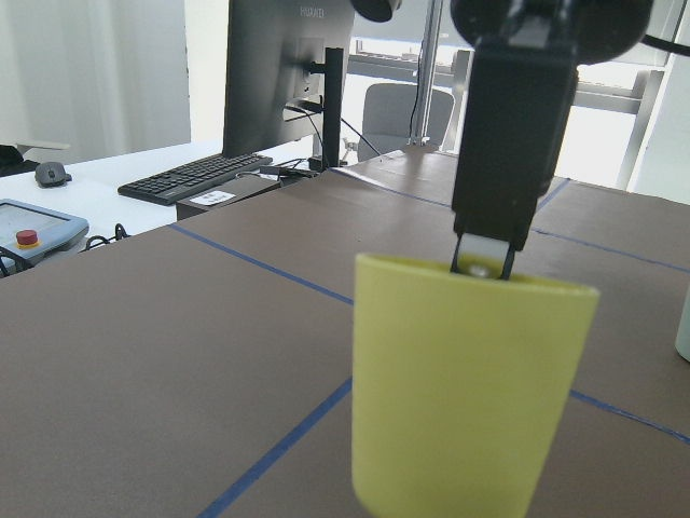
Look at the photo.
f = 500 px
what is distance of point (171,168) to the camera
1231 millimetres

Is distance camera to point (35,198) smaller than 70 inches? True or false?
true

